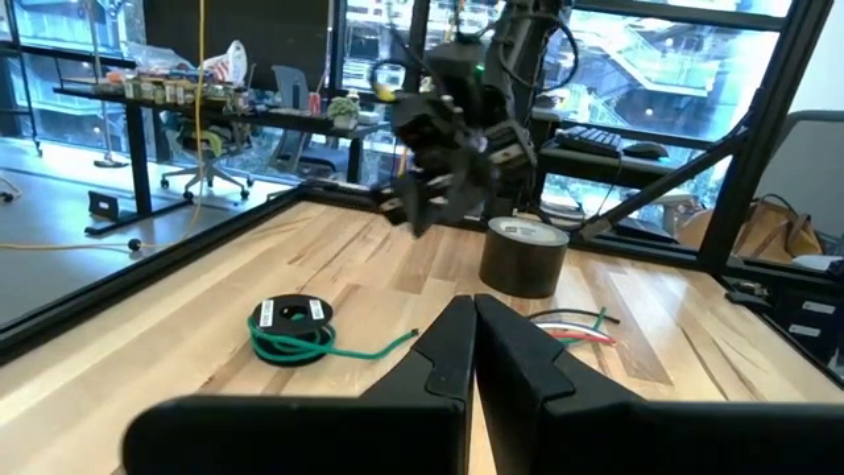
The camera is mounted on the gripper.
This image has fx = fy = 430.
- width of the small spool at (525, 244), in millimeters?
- Somewhere near 97 millimeters.
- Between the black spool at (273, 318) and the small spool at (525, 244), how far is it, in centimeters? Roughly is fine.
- About 30 centimeters.
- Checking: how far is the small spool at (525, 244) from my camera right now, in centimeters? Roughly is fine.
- About 52 centimeters from the camera.
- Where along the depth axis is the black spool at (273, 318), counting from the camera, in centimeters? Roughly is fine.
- Around 37 centimeters.
